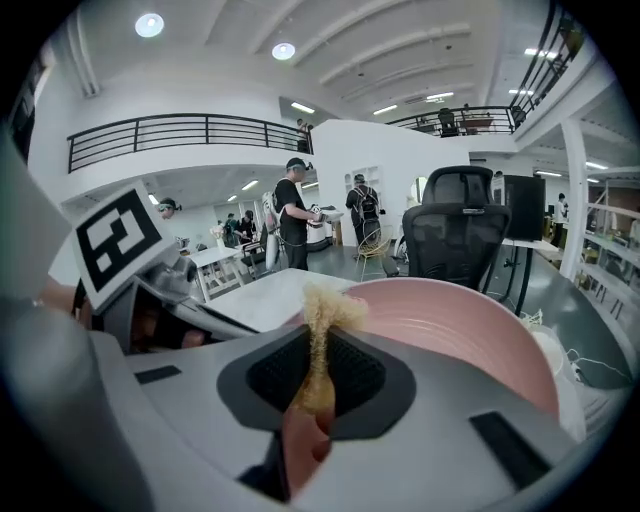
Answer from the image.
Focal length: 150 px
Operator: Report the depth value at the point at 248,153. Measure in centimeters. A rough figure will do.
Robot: 287 centimeters
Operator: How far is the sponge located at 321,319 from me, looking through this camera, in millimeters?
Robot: 101 millimeters
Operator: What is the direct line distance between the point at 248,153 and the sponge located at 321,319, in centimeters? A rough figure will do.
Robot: 393 centimeters
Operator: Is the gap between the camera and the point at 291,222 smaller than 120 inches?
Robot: yes
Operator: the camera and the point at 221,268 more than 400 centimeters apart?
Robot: no
